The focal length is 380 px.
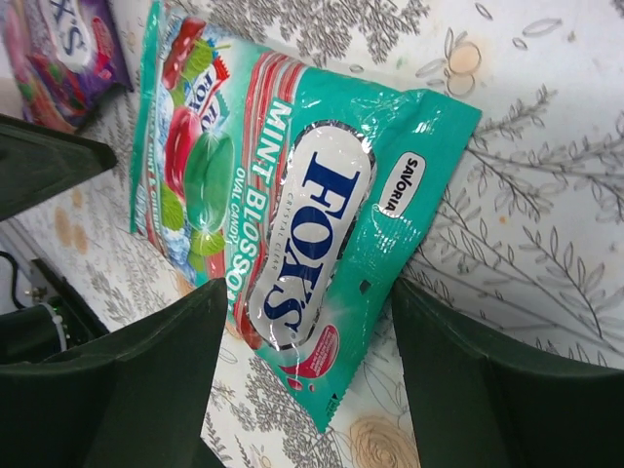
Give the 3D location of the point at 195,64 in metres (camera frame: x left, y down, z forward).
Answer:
(0.052, -0.077, 0.170)

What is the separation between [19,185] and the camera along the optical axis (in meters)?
0.17

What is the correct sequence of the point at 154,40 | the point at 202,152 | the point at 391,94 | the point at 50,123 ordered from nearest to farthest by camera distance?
the point at 391,94, the point at 202,152, the point at 154,40, the point at 50,123

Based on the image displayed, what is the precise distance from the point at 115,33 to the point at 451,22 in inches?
8.64

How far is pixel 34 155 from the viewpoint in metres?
0.17

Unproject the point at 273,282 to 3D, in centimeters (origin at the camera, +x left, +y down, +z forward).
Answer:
(1.6, 1.8, 15.5)

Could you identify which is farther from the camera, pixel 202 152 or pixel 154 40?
pixel 154 40

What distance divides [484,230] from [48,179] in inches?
7.31

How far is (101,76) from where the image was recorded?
23.3 cm

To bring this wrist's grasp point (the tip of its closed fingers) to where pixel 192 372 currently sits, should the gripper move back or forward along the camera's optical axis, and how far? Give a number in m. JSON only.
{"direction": "back", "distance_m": 0.042}

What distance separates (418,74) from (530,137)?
43mm

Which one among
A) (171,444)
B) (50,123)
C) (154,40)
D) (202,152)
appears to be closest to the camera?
(171,444)

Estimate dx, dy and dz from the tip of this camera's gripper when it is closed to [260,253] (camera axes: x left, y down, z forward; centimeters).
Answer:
(2.0, -1.3, 0.8)

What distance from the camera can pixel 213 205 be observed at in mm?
174

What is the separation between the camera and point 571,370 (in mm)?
62

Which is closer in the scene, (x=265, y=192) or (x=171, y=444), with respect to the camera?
(x=171, y=444)

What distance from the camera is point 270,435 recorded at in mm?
221

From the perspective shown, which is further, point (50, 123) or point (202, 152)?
point (50, 123)

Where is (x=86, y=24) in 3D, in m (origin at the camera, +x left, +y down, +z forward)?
(0.137, -0.129, 0.229)

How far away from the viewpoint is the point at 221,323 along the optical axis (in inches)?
5.50

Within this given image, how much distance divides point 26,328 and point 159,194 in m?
0.27

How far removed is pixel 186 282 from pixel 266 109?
5.64 inches

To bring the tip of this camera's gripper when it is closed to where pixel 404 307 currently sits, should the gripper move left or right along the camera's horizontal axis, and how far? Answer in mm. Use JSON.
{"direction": "right", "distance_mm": 32}

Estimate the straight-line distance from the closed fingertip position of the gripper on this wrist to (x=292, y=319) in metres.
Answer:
0.02

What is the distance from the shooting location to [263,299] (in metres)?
0.16

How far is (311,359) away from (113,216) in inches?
8.60

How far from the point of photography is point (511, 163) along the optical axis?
0.393 feet
